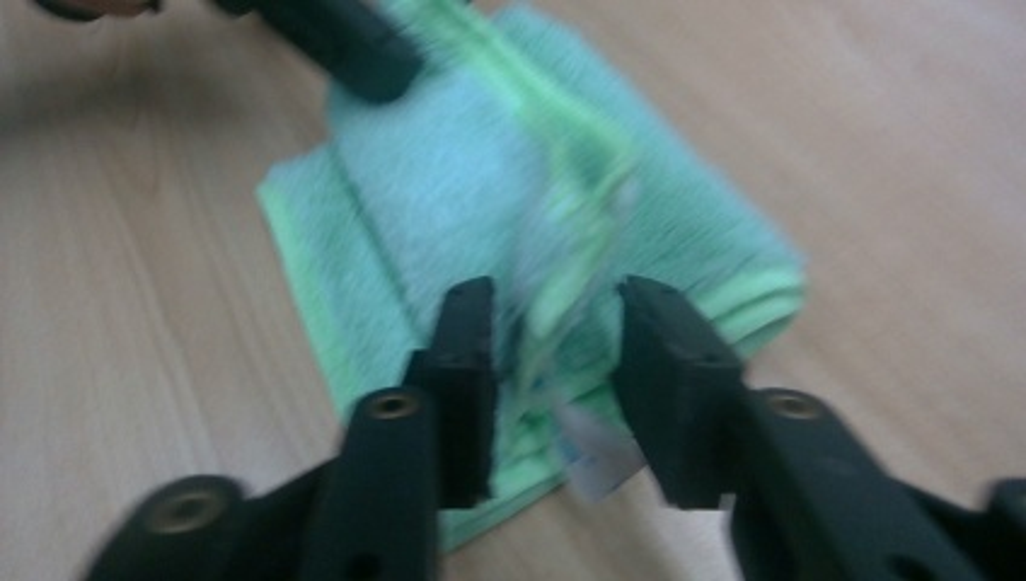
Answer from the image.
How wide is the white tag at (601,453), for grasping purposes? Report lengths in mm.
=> 12 mm
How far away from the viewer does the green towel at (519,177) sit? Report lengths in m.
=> 0.120 m
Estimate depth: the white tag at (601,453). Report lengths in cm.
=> 10.5 cm
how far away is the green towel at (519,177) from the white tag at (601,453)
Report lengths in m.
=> 0.062 m
